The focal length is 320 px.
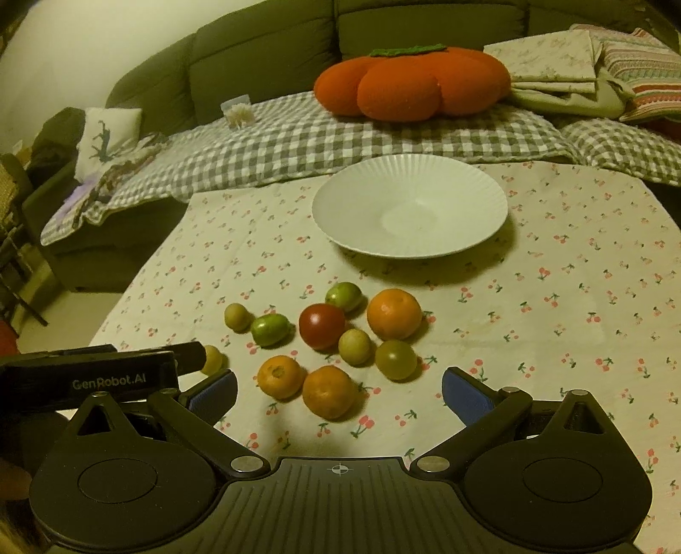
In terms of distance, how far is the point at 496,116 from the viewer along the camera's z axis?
43.0cm

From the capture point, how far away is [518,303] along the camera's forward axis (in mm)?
242

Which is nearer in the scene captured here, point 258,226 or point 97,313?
point 258,226

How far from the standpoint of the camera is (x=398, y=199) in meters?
0.37

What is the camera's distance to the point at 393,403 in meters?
0.21

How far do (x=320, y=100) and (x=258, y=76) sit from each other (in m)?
0.57

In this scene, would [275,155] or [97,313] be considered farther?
[97,313]

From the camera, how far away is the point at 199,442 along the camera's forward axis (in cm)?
6.3

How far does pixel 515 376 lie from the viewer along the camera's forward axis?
201 mm

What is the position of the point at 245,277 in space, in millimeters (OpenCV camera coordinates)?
(-110, -20, 353)

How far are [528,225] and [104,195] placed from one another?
1.00 m

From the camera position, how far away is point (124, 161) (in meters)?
0.77

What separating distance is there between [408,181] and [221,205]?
12.64 inches

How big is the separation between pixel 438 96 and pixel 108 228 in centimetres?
85.0

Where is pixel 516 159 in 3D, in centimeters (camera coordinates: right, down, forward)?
(25.4, -19.6, 38.0)

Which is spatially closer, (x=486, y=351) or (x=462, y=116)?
(x=486, y=351)

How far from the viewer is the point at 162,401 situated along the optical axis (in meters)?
0.08
